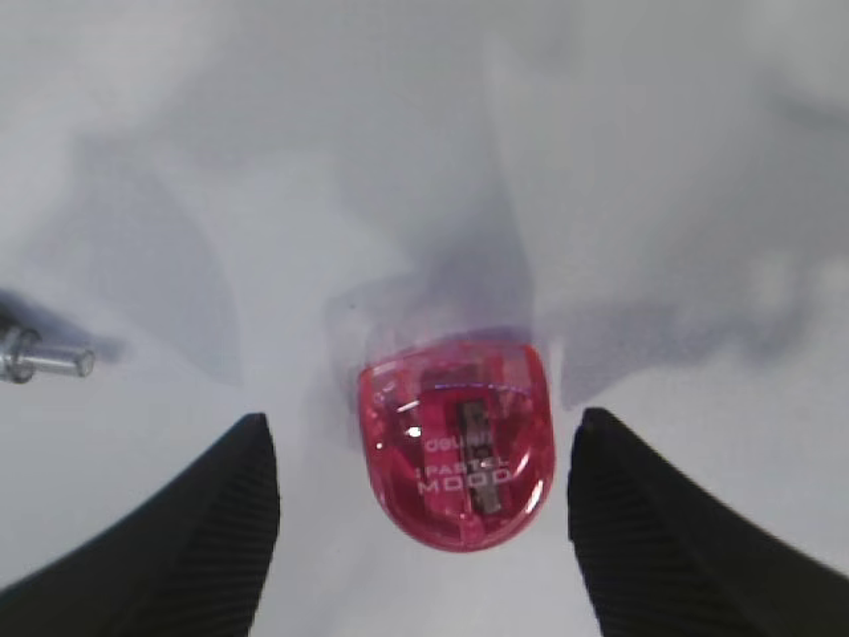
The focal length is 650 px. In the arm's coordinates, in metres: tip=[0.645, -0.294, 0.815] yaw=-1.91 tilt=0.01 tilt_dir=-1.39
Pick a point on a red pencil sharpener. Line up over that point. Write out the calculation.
Red pencil sharpener: at (455, 445)
Where the gripper would land: (420, 425)
Gap right in the picture ≈ 0.006 m
Gap up in the picture ≈ -0.003 m
Picture right, in the arm's axes = (cos(yaw), sin(yaw)) = (cos(-1.91), sin(-1.91)) = (-0.333, -0.943)
Picture up, in the arm's axes = (-sin(yaw), cos(yaw)) = (0.943, -0.333)
Move = gap right * picture right + gap up * picture up = 0.006 * (-0.333, -0.943) + (-0.003) * (0.943, -0.333) = (-0.005, -0.005) m
New position = tip + move = (0.645, -0.294) + (-0.005, -0.005) = (0.640, -0.299) m
Distance to move = sqrt((-0.005)^2 + (-0.005)^2) = 0.007 m
Already lined up (within 0.02 m)? 0.007 < 0.02, so yes
